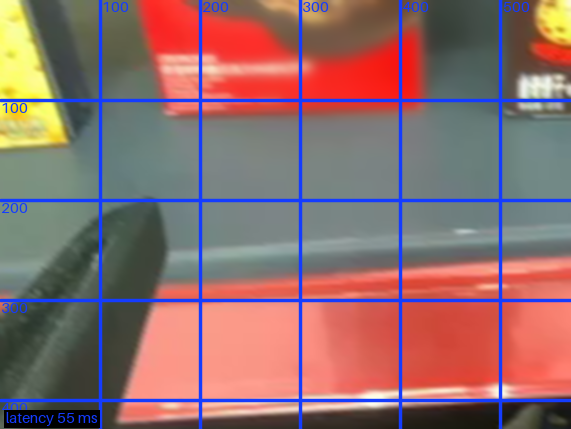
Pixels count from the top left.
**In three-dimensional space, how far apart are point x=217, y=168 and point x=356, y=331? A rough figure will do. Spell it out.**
Eight centimetres.

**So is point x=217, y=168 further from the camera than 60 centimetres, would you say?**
No.

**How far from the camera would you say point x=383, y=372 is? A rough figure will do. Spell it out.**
Twenty-six centimetres.

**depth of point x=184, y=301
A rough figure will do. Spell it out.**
Twenty-six centimetres.

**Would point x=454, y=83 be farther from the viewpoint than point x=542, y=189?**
Yes.

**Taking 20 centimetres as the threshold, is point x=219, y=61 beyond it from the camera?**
Yes.

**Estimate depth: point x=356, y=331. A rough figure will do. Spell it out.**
Twenty-five centimetres.

